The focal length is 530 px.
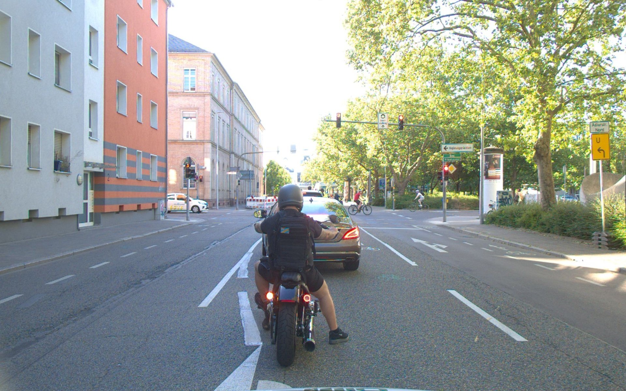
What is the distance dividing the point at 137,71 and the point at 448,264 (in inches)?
776

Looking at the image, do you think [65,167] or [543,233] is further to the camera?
[543,233]

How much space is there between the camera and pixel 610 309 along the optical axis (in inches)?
289

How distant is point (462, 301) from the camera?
777cm

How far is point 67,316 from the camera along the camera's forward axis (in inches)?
271

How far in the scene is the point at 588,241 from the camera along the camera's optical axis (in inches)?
653

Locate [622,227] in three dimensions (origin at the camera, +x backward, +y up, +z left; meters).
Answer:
(-14.72, -0.95, -8.50)

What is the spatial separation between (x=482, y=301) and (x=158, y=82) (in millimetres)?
25734

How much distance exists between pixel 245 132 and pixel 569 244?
195ft

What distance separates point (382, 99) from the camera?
5355cm

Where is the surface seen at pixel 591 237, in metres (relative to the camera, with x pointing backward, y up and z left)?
(-16.89, -1.38, -8.79)

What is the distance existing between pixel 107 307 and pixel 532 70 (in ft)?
48.0

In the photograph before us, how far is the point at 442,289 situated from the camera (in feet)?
28.2

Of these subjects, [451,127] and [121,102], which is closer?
[121,102]

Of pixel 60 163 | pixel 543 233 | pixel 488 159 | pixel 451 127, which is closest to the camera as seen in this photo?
pixel 60 163

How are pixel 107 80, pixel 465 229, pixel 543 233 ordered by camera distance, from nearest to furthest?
pixel 543 233 → pixel 107 80 → pixel 465 229

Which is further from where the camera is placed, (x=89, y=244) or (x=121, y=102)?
(x=121, y=102)

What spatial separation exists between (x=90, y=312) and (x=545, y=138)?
1883 cm

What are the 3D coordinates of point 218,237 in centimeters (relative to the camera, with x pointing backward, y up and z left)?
(-1919, -155, 361)

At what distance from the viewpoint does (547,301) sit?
788 cm

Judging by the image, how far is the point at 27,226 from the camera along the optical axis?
635 inches

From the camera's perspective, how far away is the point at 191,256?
1324 cm

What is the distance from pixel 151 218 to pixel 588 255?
22.3 m
